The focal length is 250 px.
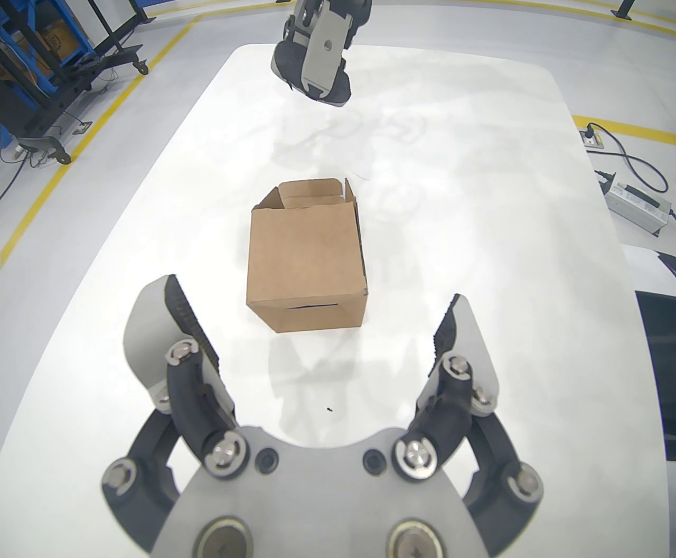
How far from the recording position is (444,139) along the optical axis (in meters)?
0.34

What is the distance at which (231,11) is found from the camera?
7.236ft

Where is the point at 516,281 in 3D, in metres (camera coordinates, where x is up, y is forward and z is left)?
(0.002, 0.246, -0.194)

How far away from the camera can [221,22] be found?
6.860ft

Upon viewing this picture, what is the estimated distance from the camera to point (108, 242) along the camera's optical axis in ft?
0.98

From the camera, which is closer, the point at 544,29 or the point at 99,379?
the point at 99,379

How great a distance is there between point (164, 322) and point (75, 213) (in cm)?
172.6

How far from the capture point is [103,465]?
7.65 inches

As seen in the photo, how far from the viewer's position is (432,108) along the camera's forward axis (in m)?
0.37

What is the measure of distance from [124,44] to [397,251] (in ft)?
11.93

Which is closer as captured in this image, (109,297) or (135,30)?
(109,297)

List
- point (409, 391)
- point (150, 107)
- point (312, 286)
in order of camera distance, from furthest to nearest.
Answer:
point (150, 107)
point (409, 391)
point (312, 286)

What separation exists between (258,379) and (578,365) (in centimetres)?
28.3

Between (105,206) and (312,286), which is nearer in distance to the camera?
(312,286)

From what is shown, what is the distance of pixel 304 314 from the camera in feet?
0.64

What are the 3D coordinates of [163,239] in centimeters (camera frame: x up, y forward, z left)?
(5.3, 29.5, 19.0)

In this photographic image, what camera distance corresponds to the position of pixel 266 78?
426 mm

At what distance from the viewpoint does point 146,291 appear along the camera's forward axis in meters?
0.09

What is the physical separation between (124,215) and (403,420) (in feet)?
1.29

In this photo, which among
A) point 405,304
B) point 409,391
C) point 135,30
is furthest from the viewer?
point 135,30

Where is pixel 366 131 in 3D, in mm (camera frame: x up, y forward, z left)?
(215, 351, -61)

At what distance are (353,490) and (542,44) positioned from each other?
8.729 feet

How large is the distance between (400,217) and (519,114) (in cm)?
27.9
